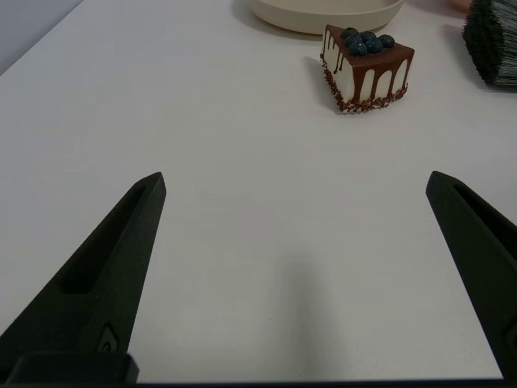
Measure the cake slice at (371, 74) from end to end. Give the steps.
Physical size ≈ 7.9 cm
Edges: (323, 65), (406, 81)
Size in the image = sqrt((406 - 323)^2 + (81 - 65)^2) = 85 px
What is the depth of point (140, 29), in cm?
42.5
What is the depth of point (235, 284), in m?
0.191
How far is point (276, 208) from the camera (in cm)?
23.0
